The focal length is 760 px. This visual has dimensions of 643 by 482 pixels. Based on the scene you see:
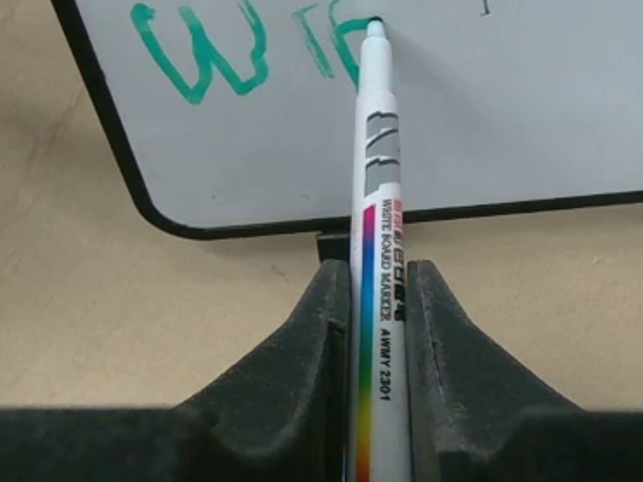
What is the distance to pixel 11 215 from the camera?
293 mm

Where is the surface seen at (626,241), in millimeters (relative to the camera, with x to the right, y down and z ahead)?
(115, 0, 276)

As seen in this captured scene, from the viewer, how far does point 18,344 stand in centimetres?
29.1

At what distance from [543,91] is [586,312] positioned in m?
0.101

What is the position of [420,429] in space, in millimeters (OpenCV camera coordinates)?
(13, 24, 96)

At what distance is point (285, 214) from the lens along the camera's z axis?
0.251 meters

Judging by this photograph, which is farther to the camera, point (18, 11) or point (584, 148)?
point (18, 11)

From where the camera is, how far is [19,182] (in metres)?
0.294

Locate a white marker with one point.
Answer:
(378, 205)

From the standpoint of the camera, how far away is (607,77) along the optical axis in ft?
0.687

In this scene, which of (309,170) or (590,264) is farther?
(590,264)

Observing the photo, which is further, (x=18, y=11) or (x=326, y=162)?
(x=18, y=11)

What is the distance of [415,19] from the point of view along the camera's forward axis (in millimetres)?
195

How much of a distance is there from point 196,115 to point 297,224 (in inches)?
2.13

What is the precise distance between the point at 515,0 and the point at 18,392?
224 millimetres

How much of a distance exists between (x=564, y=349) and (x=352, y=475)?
0.185m

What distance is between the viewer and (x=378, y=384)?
0.121 m

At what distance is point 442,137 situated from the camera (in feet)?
0.743
